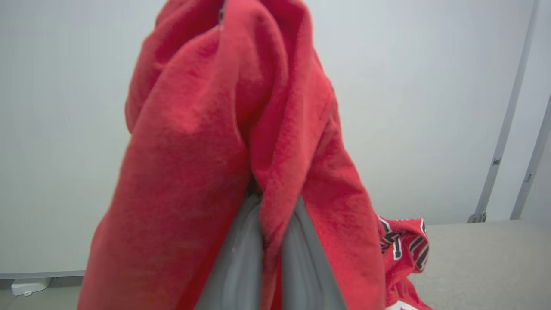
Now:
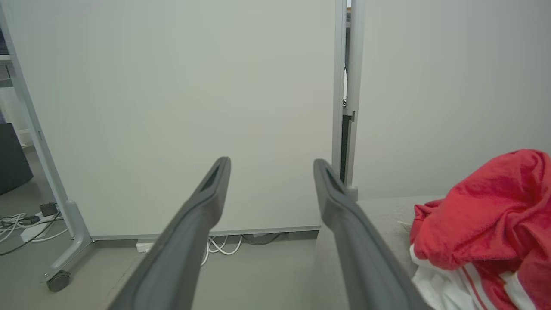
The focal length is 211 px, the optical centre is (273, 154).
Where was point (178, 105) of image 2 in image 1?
[81, 124]
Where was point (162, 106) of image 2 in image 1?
[60, 124]
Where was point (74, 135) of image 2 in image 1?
out of view
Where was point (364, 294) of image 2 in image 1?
on the gripper
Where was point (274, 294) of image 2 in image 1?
out of view
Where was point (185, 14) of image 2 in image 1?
[99, 30]
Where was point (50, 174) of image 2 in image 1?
out of view
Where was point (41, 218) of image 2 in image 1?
out of view
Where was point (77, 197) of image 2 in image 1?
out of view
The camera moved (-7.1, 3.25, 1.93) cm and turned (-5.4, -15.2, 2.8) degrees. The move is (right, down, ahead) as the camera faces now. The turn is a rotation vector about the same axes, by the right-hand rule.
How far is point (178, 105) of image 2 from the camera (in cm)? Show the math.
Same point in image 1: (81, 124)
Lens distortion: too large to triangulate
Estimated depth: about 63.3 cm
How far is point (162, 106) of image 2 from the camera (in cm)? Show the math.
Same point in image 1: (60, 124)
Lens distortion: too large to triangulate
Estimated depth: about 63.4 cm
